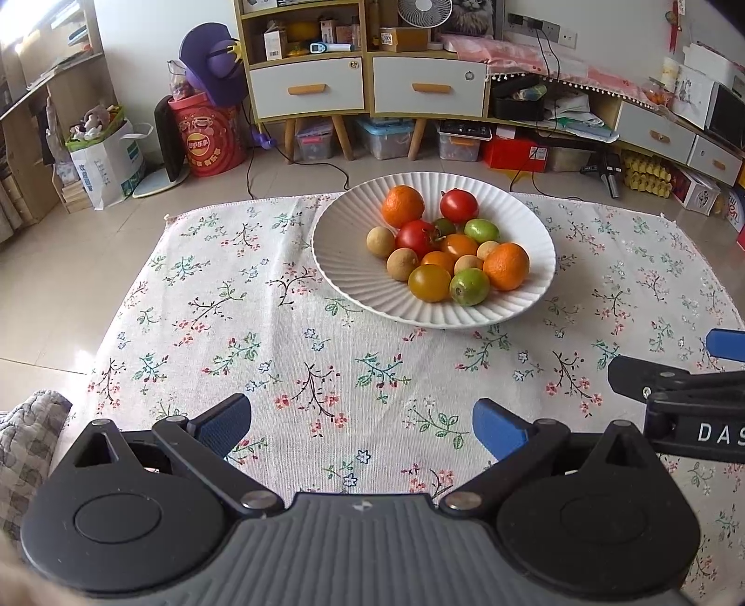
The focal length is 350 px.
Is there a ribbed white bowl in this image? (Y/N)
Y
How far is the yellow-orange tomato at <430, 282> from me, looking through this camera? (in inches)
9.5
